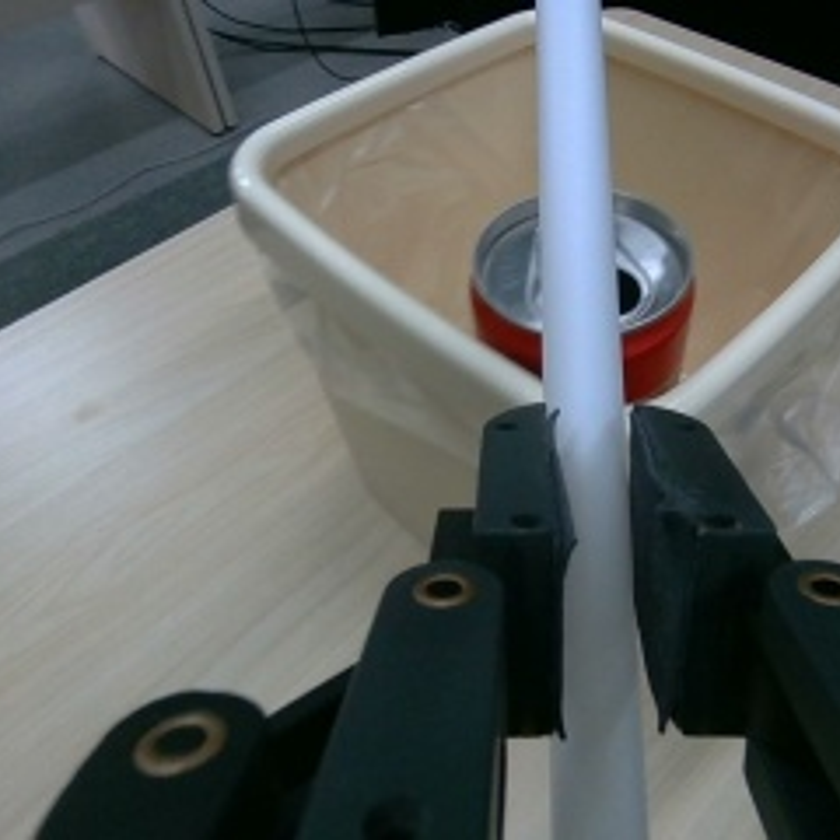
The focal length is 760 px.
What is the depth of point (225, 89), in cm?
155.9
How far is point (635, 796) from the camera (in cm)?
9.1
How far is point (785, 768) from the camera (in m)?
0.070
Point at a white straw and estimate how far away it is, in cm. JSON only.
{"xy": [572, 264], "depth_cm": 12.0}
